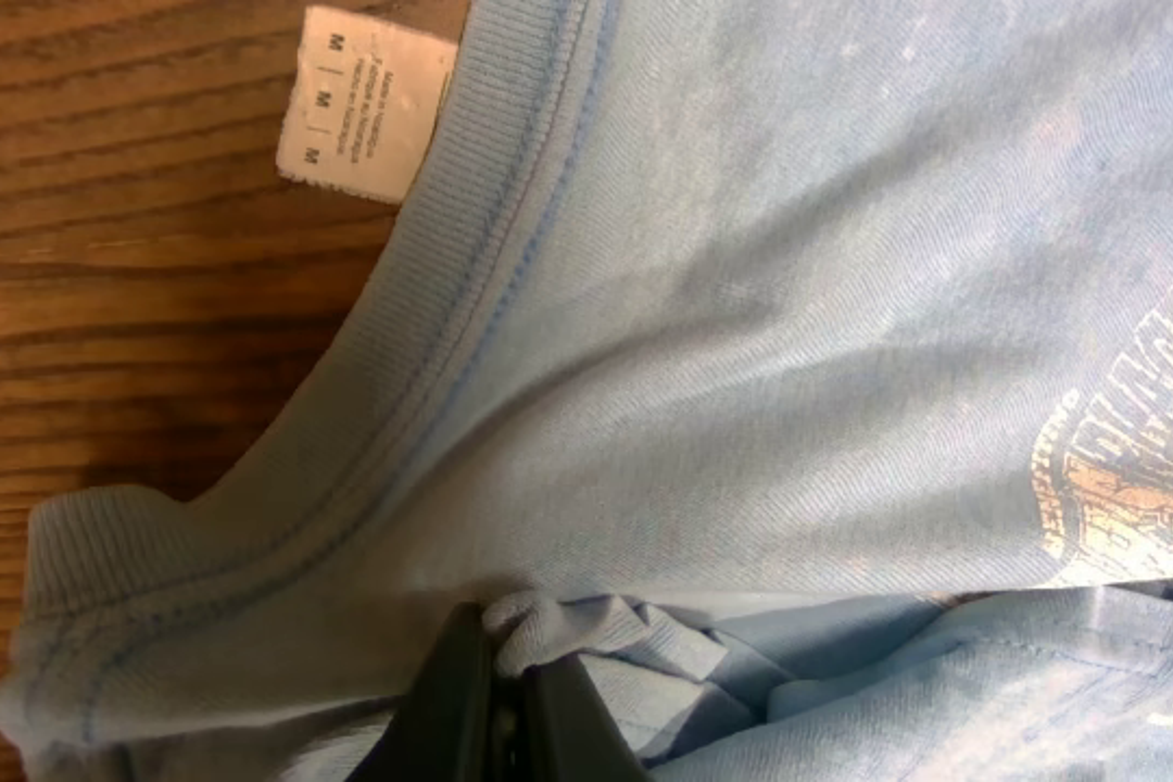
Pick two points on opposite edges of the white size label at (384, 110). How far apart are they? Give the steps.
Physical size ~ 2.2 cm
Opposite edges: (294, 88), (434, 123)
Size in the image = sqrt((434 - 294)**2 + (123 - 88)**2) = 144 px
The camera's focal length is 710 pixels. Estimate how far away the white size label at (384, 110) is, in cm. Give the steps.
Distance from the camera = focal length * physical size / size in the image = 710 * 2.2 / 144 = 10.8 cm
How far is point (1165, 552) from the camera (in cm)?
13.5
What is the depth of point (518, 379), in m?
0.120
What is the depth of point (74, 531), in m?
0.117
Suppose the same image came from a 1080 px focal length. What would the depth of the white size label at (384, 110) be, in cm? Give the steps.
Distance from the camera = focal length * physical size / size in the image = 1080 * 2.2 / 144 = 16.5 cm
